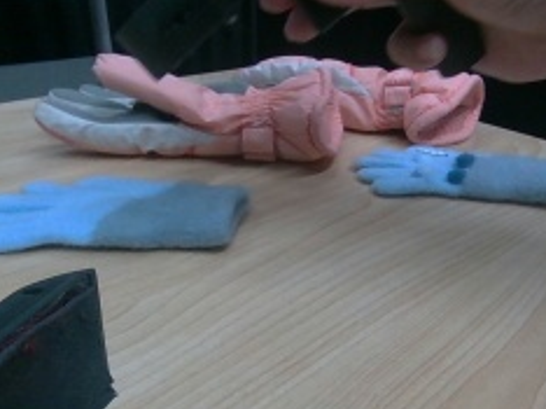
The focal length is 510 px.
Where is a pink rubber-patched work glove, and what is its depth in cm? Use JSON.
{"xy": [423, 104], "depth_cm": 38.4}
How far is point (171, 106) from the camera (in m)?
0.332
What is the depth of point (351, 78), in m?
0.408
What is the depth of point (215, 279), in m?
0.234
